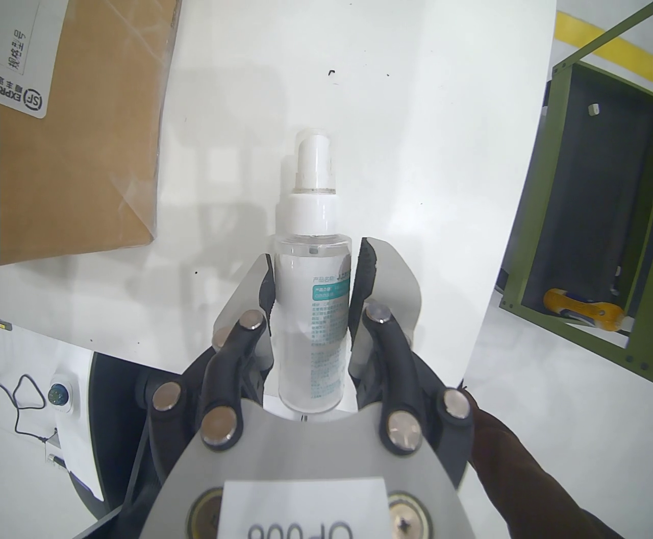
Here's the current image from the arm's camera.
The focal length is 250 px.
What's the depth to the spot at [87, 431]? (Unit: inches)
20.1 inches
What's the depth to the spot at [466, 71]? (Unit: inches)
5.4 inches
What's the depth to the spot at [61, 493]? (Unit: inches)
39.3 inches
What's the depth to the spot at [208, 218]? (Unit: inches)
6.3 inches
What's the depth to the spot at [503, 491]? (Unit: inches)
16.7 inches
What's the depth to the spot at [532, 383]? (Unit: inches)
32.5 inches
